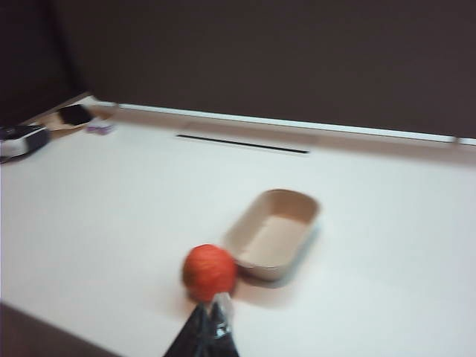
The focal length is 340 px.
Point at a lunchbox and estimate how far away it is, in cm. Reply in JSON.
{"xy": [275, 233], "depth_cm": 57.9}
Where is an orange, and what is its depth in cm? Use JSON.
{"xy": [209, 272], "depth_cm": 44.0}
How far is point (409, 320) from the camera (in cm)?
43.2
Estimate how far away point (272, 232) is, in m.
0.581
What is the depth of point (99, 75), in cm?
108.3
